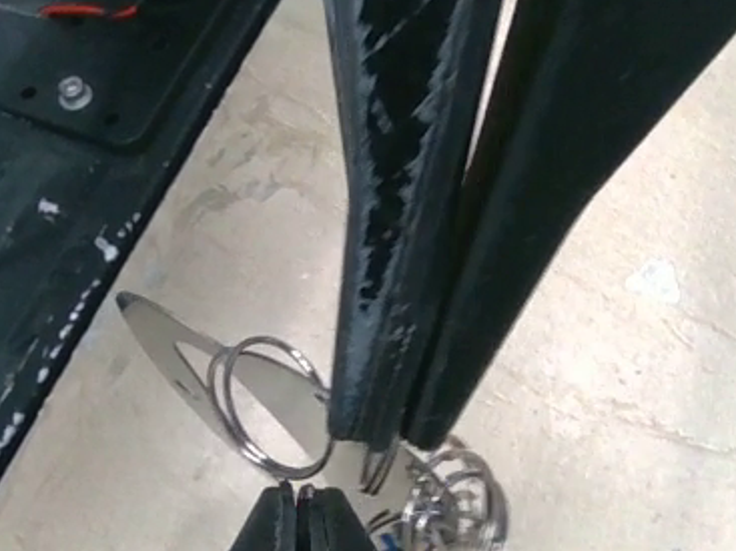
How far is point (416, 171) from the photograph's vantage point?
0.077 m

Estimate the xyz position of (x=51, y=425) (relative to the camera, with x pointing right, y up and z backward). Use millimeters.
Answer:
(-110, -52, -293)

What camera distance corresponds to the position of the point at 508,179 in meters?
0.077

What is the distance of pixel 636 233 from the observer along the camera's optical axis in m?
0.311

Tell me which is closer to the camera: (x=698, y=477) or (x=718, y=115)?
(x=698, y=477)

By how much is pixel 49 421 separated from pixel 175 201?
0.095 metres

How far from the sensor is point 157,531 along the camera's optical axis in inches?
10.78

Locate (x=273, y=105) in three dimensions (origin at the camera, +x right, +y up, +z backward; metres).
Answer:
(-0.038, 0.068, -0.350)

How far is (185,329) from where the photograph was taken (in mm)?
306

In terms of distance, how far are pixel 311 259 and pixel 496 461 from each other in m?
0.098

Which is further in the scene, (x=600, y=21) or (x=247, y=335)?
(x=247, y=335)

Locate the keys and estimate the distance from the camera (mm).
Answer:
(446, 531), 263 mm

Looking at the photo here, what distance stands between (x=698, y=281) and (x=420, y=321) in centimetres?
23.7

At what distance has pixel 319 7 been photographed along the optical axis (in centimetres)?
37.3

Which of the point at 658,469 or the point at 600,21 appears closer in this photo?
the point at 600,21

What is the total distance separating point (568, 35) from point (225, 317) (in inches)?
9.88

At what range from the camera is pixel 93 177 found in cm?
33.6

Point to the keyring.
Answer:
(263, 401)

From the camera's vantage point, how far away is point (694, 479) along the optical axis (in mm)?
270

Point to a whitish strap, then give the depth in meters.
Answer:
[159, 347], 0.304 meters
